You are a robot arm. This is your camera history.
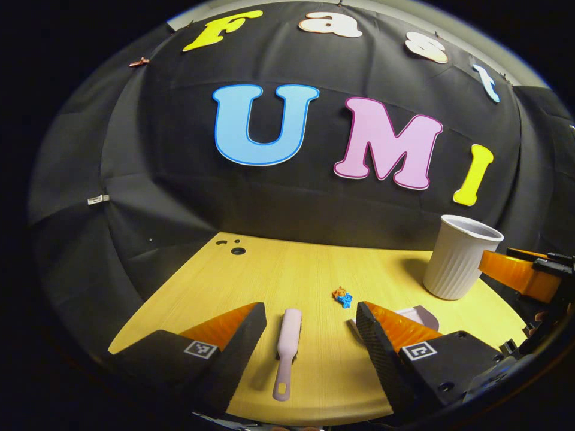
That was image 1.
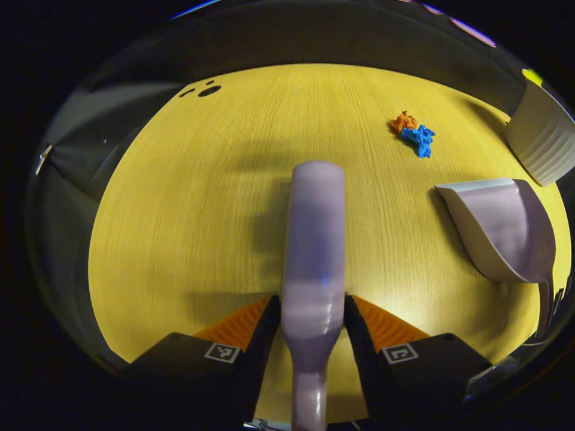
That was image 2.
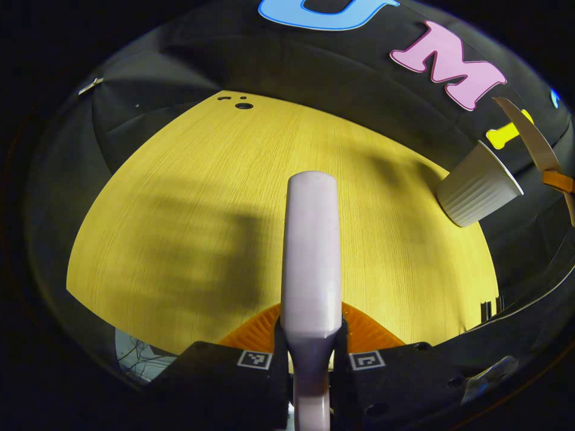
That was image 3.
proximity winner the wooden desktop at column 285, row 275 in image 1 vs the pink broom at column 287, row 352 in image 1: the pink broom
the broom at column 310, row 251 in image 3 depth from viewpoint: 11.1 cm
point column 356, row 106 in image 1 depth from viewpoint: 46.3 cm
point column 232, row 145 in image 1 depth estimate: 57.2 cm
